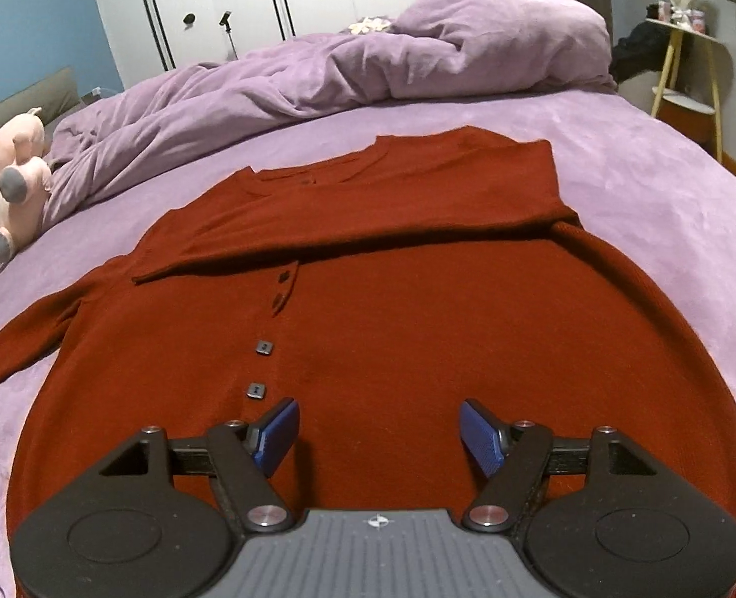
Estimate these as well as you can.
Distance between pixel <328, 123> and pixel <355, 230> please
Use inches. 15.6 in.
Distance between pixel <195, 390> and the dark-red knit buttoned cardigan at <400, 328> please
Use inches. 4.9 in.
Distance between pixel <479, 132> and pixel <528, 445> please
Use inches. 14.6 in.
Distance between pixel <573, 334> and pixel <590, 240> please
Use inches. 3.0 in.
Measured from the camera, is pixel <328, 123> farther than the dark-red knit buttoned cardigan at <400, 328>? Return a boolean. True
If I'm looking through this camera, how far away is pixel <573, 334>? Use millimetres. 179 mm.
